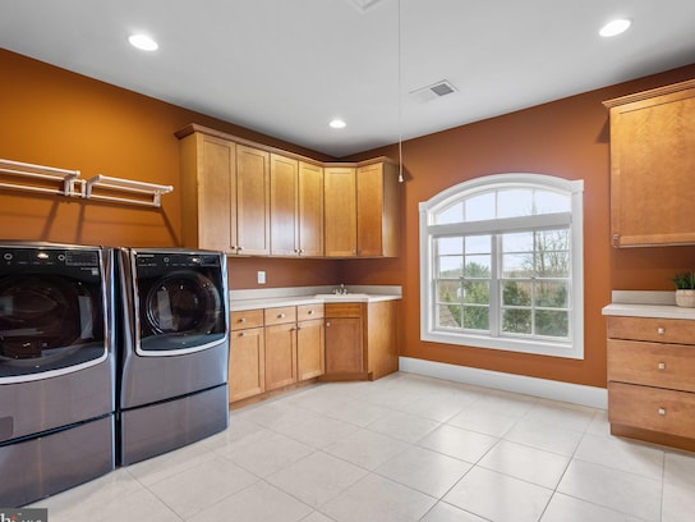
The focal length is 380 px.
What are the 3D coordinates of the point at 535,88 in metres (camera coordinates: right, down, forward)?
(1.62, -1.47, 3.17)

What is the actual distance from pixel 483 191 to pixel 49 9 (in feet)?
11.9

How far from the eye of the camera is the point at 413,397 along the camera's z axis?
357 cm

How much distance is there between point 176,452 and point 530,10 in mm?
3638

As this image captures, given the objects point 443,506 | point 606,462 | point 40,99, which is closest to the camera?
point 443,506

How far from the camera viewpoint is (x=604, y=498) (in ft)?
6.32

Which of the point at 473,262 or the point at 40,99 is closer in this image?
the point at 40,99

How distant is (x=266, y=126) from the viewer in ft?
13.3

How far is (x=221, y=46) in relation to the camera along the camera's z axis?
2.66 meters

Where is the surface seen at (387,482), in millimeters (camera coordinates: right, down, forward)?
(236, 1279, 2163)

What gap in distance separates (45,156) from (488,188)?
148 inches

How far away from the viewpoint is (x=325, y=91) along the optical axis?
10.9ft

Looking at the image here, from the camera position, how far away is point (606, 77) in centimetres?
295

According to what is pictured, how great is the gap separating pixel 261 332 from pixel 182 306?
91cm

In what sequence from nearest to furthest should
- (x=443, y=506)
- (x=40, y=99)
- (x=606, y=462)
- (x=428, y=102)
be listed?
(x=443, y=506) < (x=606, y=462) < (x=40, y=99) < (x=428, y=102)

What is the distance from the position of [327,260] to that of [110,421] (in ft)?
9.80

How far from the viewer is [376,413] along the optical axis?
3.19 metres

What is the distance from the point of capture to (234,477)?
229 centimetres

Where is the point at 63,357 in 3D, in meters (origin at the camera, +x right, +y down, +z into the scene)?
(-1.60, 0.55, 2.23)

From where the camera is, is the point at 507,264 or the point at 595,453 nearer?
the point at 595,453

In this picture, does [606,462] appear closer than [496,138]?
Yes

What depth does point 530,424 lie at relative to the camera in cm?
288

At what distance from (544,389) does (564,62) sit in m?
2.76
